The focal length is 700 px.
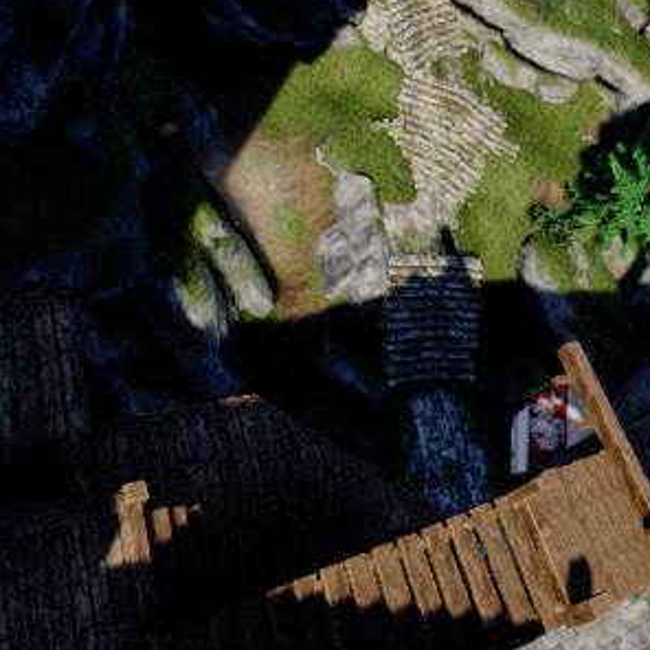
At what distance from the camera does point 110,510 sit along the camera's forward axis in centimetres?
1129

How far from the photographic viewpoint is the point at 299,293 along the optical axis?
73.7 ft

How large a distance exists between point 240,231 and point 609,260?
14639 millimetres

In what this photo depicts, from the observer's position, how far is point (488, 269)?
980 inches

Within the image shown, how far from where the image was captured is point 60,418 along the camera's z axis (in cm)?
1250

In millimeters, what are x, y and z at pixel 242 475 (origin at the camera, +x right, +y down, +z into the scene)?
(-1608, 2995, 15764)

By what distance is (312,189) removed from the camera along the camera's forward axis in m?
22.9

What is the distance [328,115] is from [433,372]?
9.49m

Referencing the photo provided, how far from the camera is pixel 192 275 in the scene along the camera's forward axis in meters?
18.4

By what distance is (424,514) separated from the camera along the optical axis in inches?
672

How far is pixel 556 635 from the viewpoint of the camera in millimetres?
9998

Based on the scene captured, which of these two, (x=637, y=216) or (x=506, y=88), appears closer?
(x=637, y=216)

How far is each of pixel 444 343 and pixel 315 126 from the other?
858 centimetres

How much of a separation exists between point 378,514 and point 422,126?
46.2 feet

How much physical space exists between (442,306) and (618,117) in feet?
38.4

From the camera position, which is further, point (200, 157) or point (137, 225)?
point (200, 157)

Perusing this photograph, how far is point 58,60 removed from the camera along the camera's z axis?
45.7 ft

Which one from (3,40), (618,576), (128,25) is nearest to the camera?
(618,576)

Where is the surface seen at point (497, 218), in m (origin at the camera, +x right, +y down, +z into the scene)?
(6.36, -3.98, 24.87)

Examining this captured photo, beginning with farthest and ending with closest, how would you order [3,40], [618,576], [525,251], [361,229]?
[525,251] > [361,229] > [3,40] > [618,576]

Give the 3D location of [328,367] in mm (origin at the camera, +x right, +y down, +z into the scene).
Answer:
(216, 1137, 21963)

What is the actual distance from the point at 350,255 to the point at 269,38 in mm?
8218
